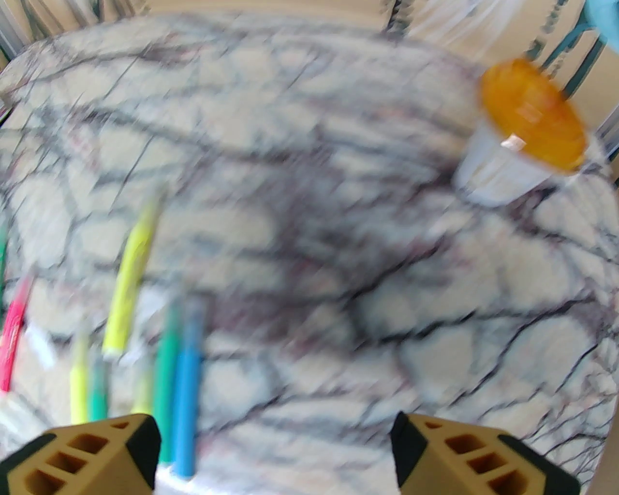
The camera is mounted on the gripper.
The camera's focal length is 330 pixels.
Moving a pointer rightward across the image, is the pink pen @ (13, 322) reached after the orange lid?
no

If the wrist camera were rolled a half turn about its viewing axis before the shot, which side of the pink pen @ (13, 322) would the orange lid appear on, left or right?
left

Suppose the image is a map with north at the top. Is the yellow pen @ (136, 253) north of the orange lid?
no

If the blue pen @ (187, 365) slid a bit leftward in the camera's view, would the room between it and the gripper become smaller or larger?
larger

